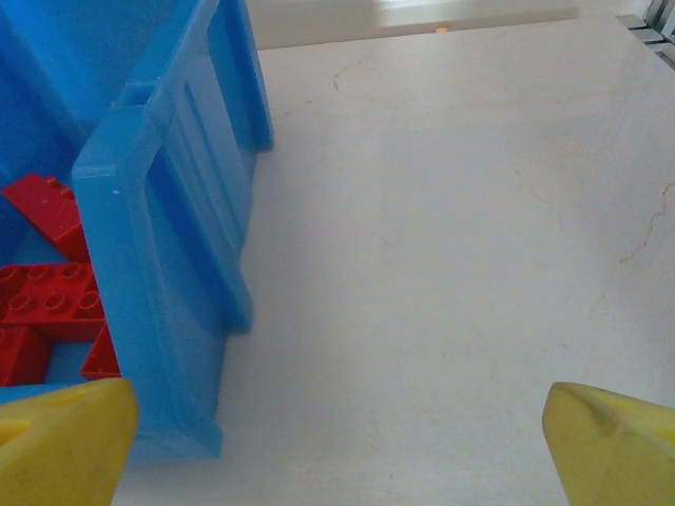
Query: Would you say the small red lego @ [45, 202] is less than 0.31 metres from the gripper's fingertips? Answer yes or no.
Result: Yes.
